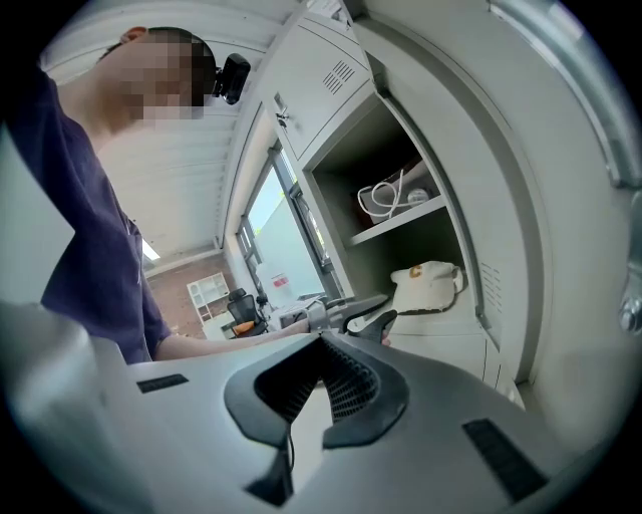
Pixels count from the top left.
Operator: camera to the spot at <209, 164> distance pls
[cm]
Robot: 155.6
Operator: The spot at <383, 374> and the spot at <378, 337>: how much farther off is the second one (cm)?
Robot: 14.4
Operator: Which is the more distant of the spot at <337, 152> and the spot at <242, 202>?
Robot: spot at <242, 202>
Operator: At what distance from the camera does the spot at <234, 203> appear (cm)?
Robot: 224.4
